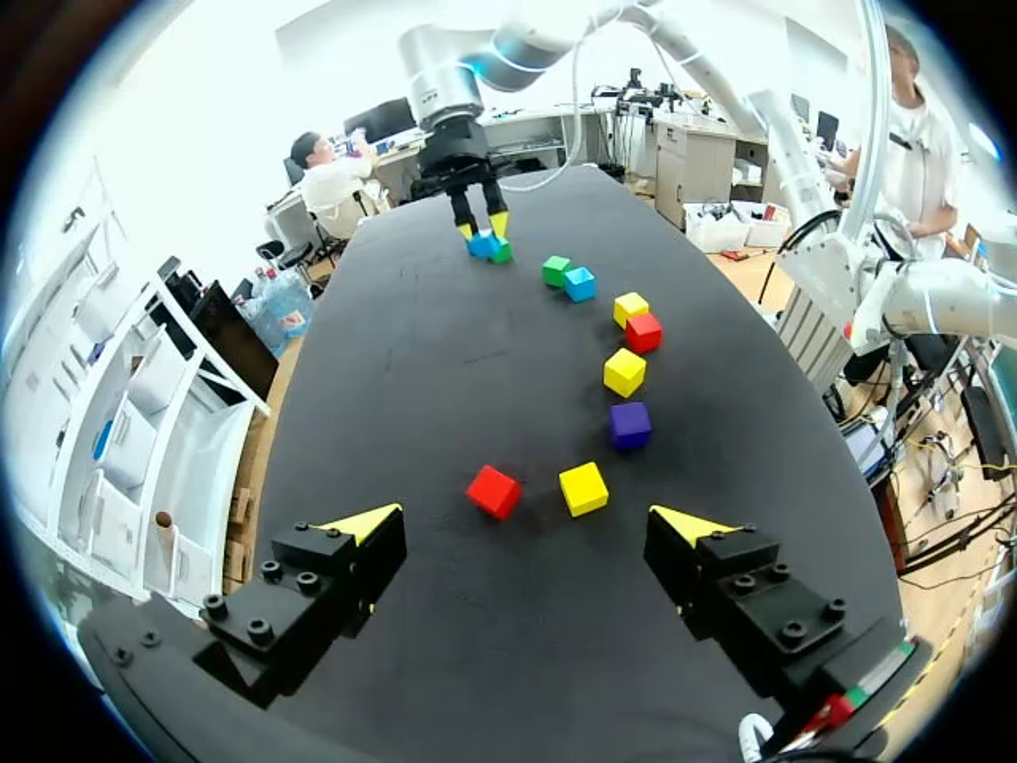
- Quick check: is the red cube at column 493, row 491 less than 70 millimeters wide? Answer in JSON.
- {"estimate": true}
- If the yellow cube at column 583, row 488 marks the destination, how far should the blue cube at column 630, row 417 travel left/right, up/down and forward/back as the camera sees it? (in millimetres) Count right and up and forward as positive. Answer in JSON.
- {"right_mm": -44, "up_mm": -52, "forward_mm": -29}
